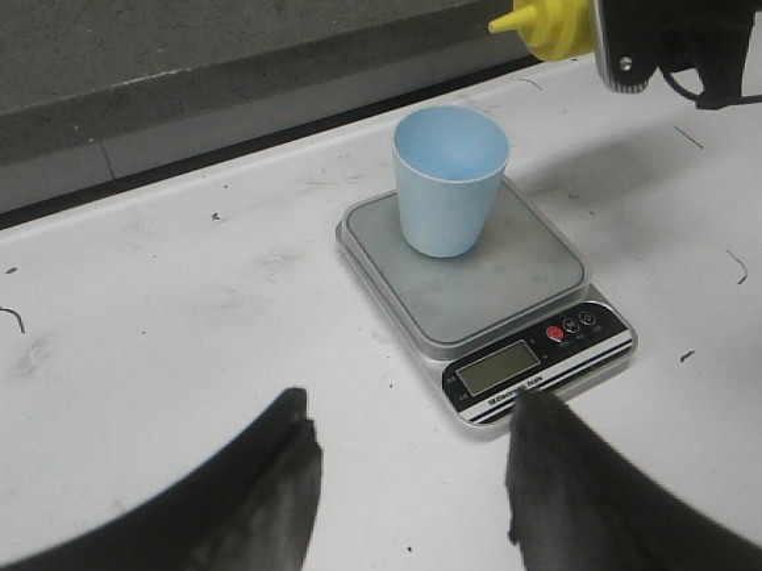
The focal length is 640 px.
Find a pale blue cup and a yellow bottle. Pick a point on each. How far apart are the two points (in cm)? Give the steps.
Pale blue cup: at (452, 150), depth ≈ 44.0 cm
Yellow bottle: at (554, 26), depth ≈ 37.6 cm
Offset in the image plane ≈ 8.1 cm
Depth offset = 44.0 − 37.6 = 6.4 cm
Straight-line distance = √(offset in the image plane² + depth offset²) = √(8.1² + 6.4²) = 10.3 cm
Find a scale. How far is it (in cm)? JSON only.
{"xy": [507, 316], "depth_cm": 42.8}
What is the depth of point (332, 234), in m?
0.515
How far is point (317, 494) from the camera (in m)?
0.120
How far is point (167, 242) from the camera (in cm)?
49.8
